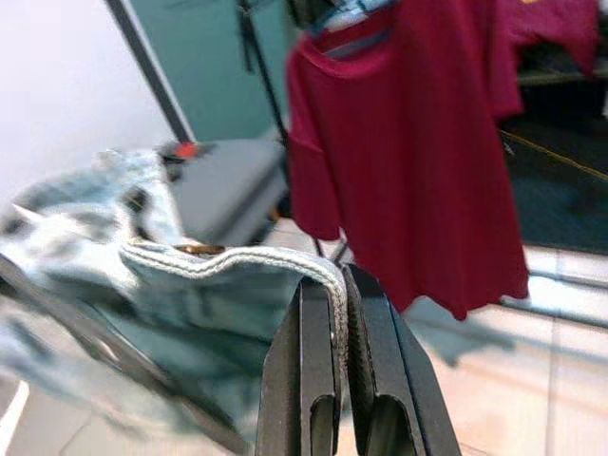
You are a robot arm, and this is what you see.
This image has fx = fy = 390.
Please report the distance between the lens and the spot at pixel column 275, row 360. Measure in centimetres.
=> It's about 7.3 centimetres away.
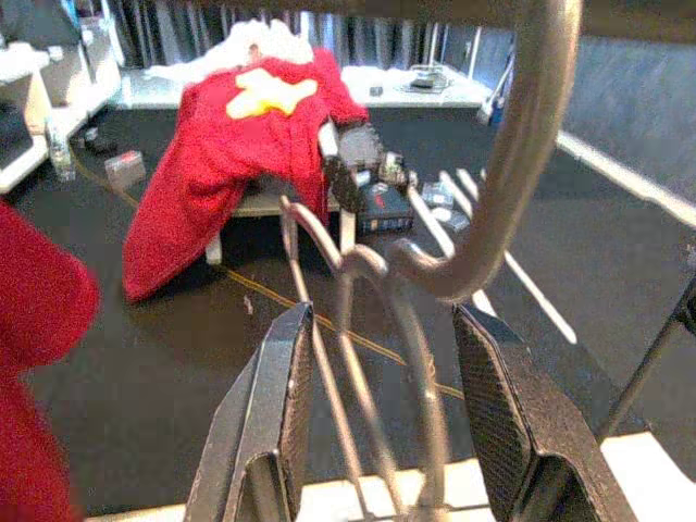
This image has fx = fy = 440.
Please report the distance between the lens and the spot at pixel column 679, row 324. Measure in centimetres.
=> It's about 63.1 centimetres away.
